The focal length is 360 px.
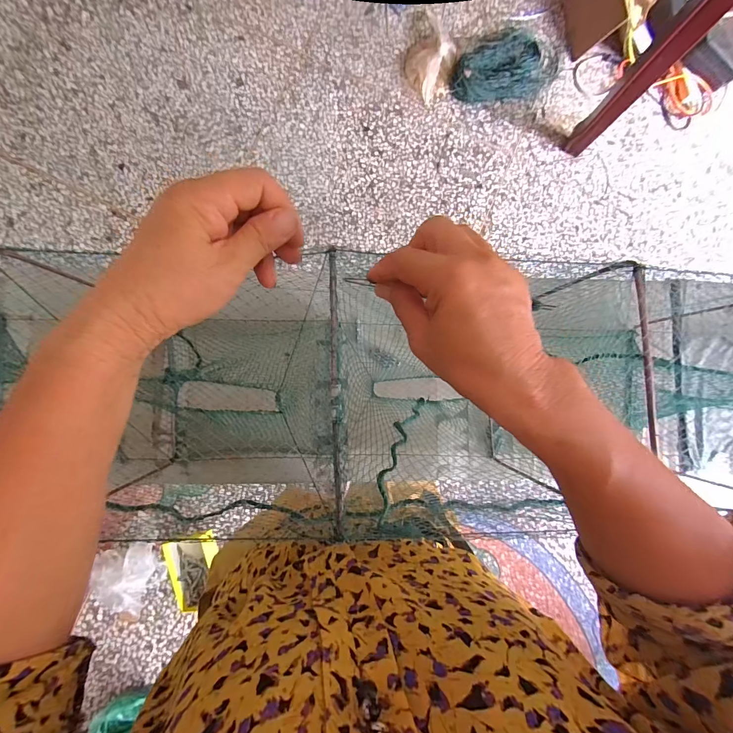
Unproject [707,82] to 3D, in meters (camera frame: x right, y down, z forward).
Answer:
(1.142, -0.951, 1.211)

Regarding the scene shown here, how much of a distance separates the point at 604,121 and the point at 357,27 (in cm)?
85.5

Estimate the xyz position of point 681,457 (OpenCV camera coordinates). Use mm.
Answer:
(472, 136, 542)

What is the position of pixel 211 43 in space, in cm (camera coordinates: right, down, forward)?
(-50.8, -106.1, 118.9)

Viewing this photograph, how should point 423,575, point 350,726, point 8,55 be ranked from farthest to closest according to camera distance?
point 8,55, point 423,575, point 350,726

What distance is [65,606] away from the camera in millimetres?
189

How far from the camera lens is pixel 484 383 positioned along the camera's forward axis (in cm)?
19.4

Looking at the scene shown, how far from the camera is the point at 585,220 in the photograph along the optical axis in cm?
124.6

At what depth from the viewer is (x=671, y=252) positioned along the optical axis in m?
1.257

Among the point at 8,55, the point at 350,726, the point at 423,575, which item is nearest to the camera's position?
the point at 350,726

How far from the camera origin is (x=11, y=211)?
113.3 centimetres

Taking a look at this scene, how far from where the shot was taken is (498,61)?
3.922 feet

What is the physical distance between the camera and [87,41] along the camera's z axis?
1.168 metres

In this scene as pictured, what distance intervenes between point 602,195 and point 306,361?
129.5cm

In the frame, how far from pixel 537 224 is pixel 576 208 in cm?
14.4

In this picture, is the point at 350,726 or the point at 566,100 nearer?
the point at 350,726

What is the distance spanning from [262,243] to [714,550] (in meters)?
0.297

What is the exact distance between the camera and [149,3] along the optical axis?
46.45 inches

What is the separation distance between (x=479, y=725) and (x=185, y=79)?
1.630 meters

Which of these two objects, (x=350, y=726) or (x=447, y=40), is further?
(x=447, y=40)

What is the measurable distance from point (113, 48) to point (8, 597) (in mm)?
1663

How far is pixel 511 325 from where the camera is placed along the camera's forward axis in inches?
7.68

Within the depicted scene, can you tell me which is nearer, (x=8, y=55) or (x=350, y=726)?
(x=350, y=726)
